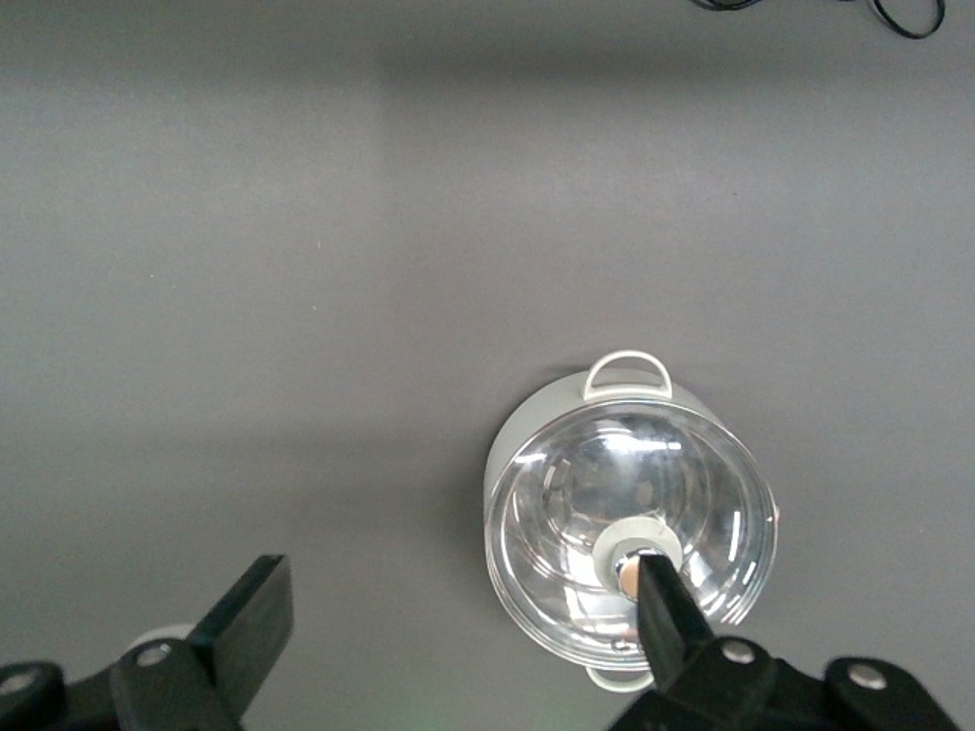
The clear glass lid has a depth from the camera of 57.3 cm.
